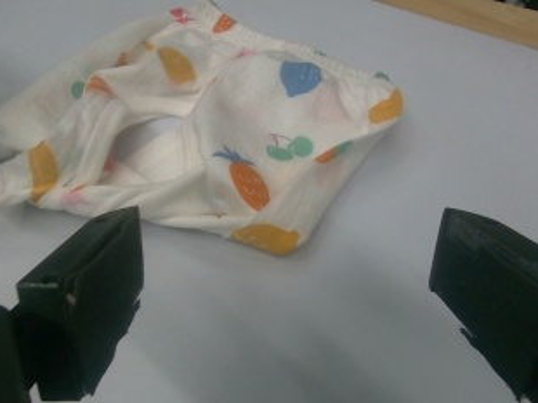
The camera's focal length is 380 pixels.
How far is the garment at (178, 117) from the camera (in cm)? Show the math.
Actual span ≈ 21.9 cm
Edge pixels: (23, 93), (370, 147)
Apparent span = √((370 - 23)² + (147 - 93)²) = 351 px
Distance = focal length · actual span / apparent span = 380 · 21.9 / 351 = 23.7 cm
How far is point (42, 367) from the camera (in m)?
0.065
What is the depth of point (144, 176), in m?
0.230
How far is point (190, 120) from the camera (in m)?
0.229
